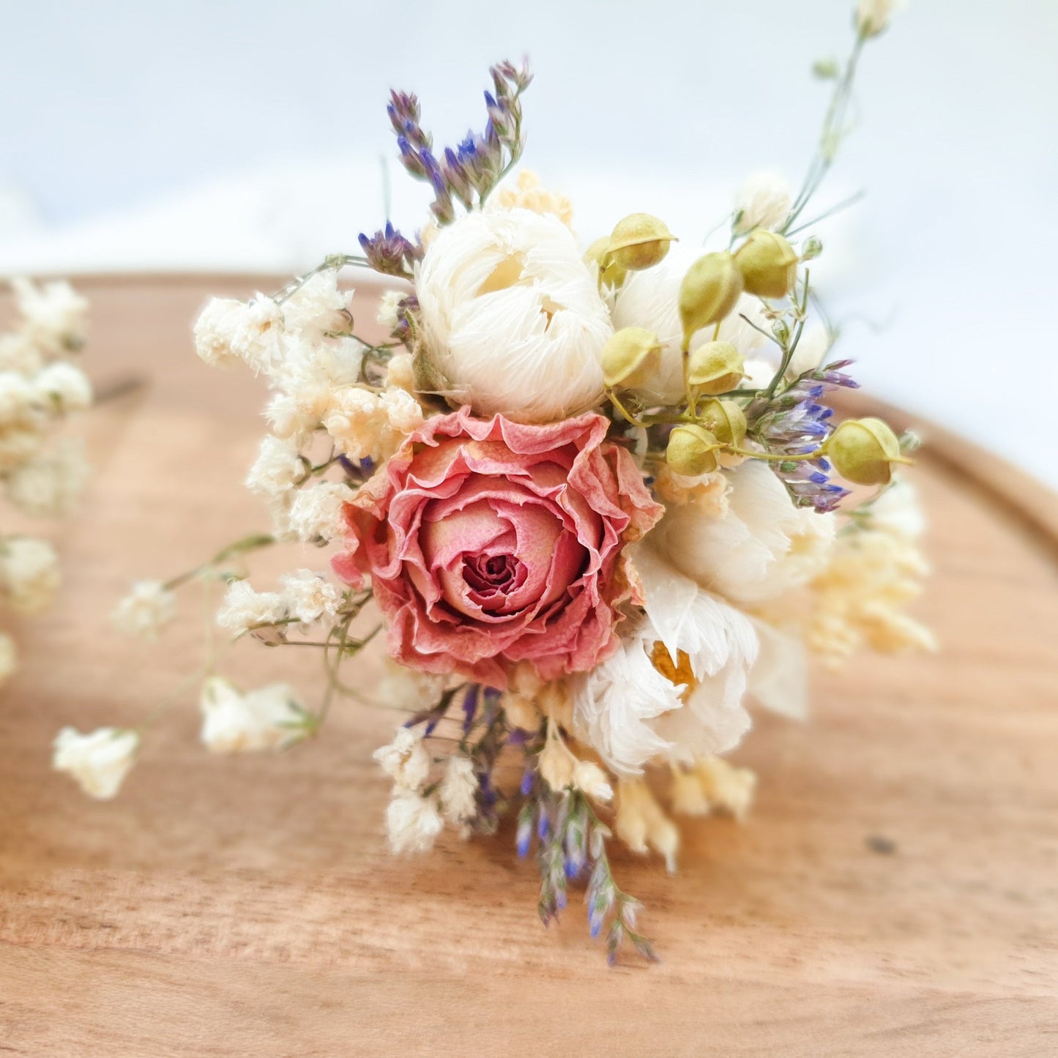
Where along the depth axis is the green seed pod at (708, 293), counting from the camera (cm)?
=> about 14.6 cm
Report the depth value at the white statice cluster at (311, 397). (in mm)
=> about 158 mm
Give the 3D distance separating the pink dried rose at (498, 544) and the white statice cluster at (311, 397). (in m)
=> about 0.026 m
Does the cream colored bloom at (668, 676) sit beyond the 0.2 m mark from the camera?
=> nope
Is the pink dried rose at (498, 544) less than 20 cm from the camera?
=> yep
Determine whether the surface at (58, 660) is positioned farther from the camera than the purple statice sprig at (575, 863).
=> yep
